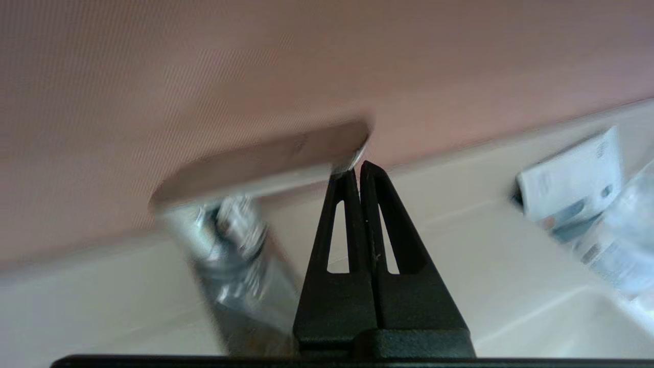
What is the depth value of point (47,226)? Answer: Point (47,226) sits about 21.2 centimetres away.
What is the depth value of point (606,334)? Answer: Point (606,334) sits about 28.8 centimetres away.
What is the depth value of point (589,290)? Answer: Point (589,290) sits about 28.2 centimetres away.
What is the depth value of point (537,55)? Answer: Point (537,55) sits about 28.2 centimetres away.
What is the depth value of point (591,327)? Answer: Point (591,327) sits about 29.6 centimetres away.
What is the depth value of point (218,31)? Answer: Point (218,31) sits about 18.2 centimetres away.
